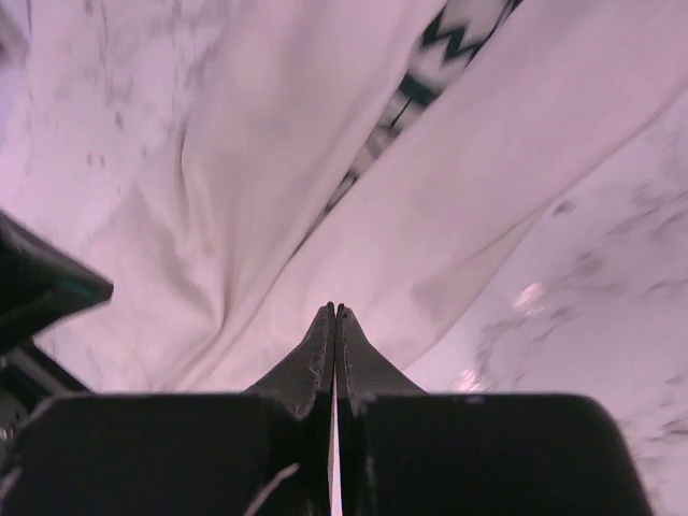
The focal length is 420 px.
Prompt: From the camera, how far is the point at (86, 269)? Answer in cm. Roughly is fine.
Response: Maybe 22 cm.

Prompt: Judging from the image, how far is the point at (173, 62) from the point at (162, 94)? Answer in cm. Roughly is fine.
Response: It's about 2 cm.

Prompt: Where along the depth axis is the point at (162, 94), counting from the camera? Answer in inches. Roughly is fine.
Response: Somewhere near 11 in.

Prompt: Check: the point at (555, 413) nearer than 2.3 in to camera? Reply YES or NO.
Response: YES

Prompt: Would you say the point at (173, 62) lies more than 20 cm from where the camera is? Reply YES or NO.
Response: YES

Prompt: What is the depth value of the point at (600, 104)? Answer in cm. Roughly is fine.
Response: It's roughly 21 cm from the lens.

